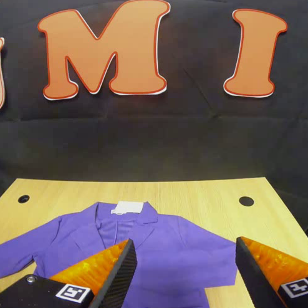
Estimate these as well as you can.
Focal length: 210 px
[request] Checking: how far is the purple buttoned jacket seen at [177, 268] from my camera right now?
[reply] Around 388 mm
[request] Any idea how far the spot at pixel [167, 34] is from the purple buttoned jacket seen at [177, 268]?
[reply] Around 613 mm
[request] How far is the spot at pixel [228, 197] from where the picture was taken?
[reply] Around 642 mm
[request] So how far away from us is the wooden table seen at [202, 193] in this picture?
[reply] Around 675 mm
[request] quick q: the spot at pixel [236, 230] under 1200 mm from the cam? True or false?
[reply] True
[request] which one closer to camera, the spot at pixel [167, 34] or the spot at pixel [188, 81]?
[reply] The spot at pixel [167, 34]
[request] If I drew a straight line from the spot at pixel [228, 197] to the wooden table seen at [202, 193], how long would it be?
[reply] Around 92 mm
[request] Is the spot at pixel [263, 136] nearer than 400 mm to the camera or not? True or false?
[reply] False
